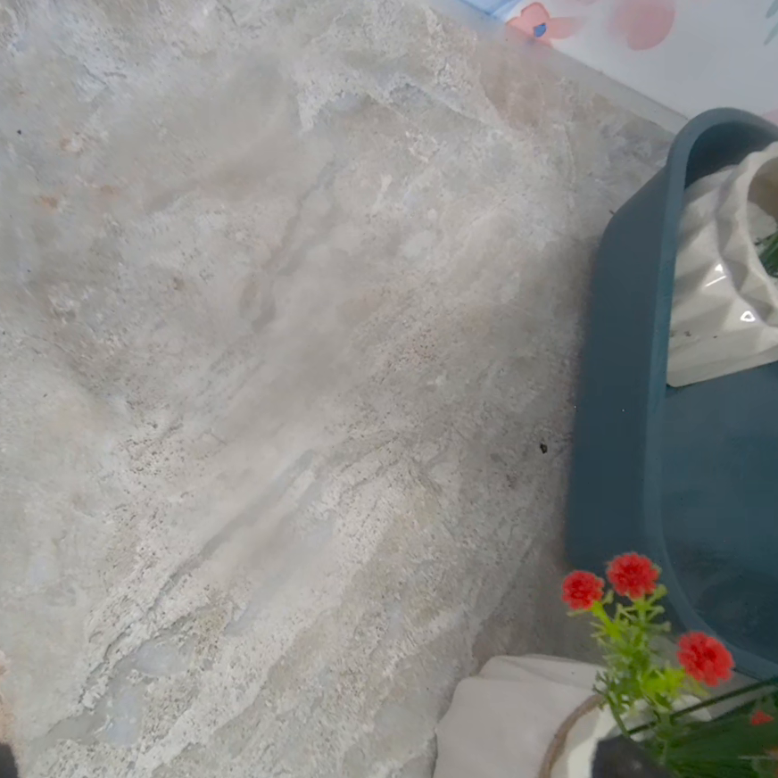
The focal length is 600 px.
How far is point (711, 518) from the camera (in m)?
0.33
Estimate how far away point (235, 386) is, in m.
0.27
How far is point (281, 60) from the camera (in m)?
0.32
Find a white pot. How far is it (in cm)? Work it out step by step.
Position in the image: (748, 317)
Endpoints: (720, 172), (761, 365)
Size in the image = sqrt((761 - 720)^2 + (365 - 172)^2) = 197 px
True size ≈ 8.7 cm
Distance from the camera = focal length * true size / size in the image = 600 * 8.7 / 197 = 26.5 cm
